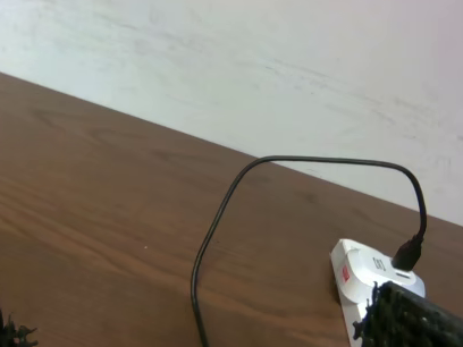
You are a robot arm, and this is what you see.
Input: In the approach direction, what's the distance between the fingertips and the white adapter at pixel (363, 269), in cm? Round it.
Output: Roughly 20 centimetres
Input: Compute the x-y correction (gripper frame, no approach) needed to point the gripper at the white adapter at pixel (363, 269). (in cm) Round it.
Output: Right by 16 centimetres; down by 13 centimetres
